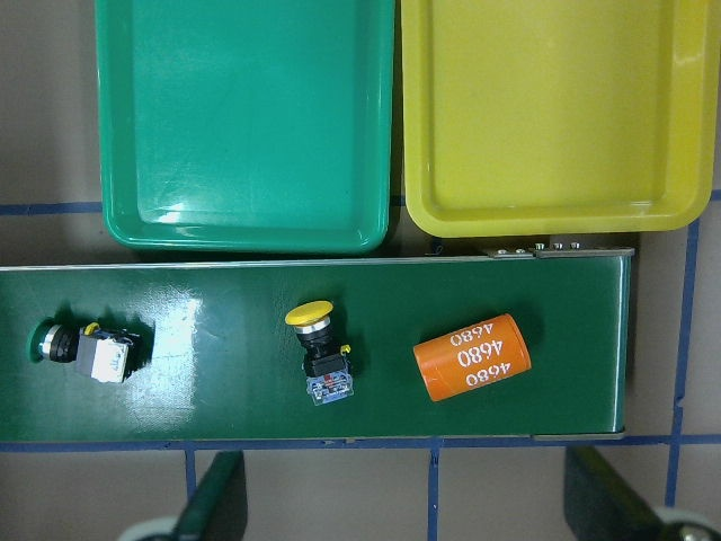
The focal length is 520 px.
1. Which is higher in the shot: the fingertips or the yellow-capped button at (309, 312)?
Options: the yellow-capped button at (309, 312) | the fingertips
the yellow-capped button at (309, 312)
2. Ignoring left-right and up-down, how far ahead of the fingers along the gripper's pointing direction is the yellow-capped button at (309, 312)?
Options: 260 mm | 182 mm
260 mm
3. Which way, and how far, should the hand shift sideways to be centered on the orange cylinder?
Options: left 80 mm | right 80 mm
right 80 mm
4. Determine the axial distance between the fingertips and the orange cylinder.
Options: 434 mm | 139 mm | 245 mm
245 mm
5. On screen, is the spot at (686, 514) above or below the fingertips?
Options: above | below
below
